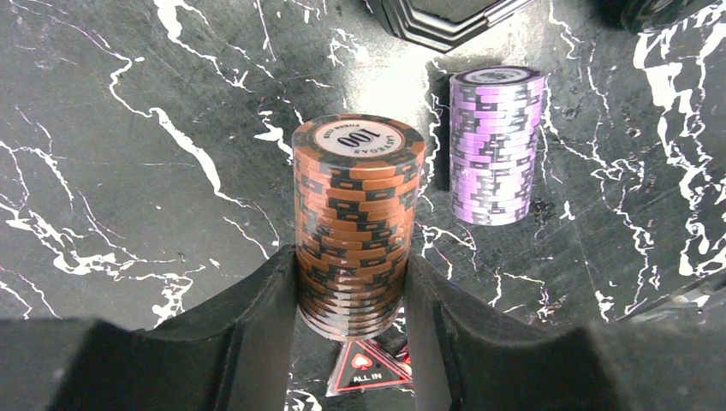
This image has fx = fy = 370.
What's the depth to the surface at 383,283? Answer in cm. Roughly 11.9cm.
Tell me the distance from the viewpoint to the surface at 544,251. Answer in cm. Roughly 24.7cm.
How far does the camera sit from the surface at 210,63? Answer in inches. Roughly 6.4in.
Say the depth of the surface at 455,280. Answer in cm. Roughly 24.9cm.
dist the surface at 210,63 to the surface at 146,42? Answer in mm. Roughly 26mm.
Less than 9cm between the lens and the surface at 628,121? Nope.
